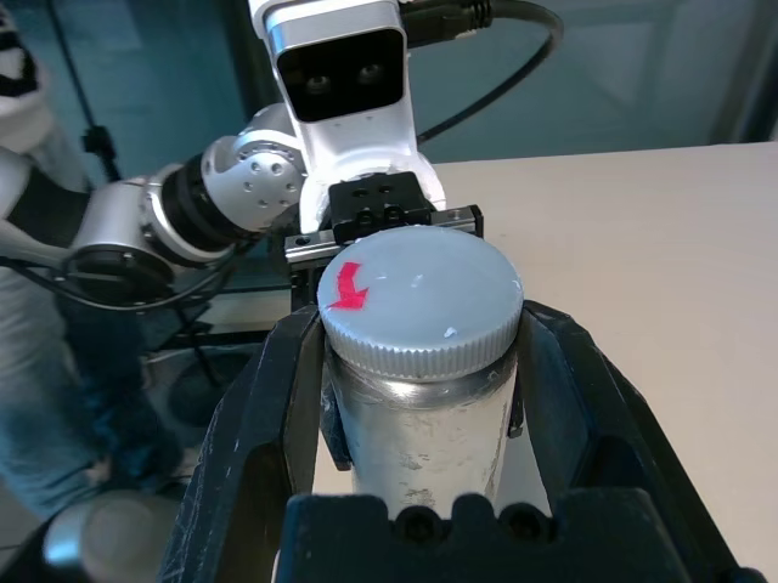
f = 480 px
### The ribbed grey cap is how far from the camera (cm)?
11.3 cm

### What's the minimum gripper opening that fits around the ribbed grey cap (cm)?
4.9 cm

